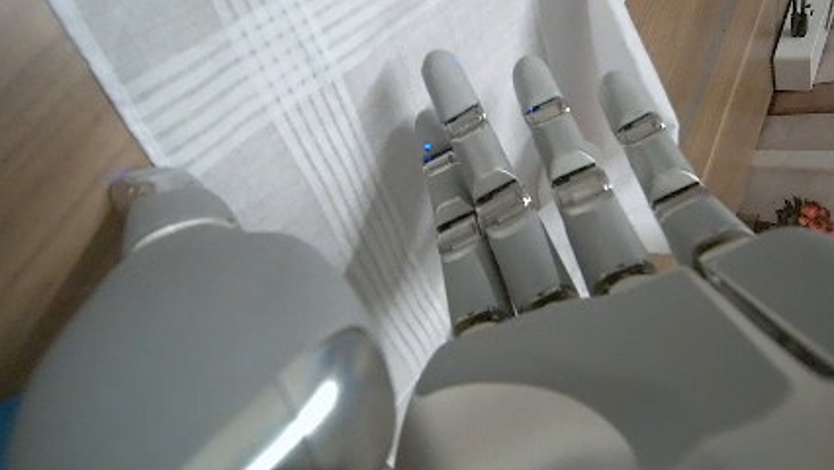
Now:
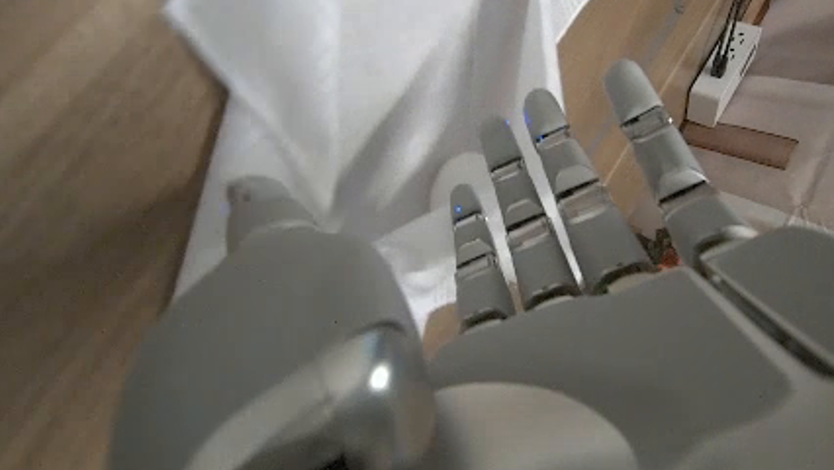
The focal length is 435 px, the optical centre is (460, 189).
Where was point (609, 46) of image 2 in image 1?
[681, 19]
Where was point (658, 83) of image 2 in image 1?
[738, 55]
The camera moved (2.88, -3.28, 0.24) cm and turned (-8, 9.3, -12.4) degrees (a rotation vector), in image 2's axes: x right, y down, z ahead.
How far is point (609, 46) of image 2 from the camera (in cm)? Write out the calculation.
Match in image 1: (681, 19)
Lens distortion: small, but non-square pixels can throw off triangulation
Depth by eye ≈ 38.9 cm
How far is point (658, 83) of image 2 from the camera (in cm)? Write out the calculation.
Match in image 1: (738, 55)
Lens distortion: small, but non-square pixels can throw off triangulation
Depth by eye ≈ 53.7 cm
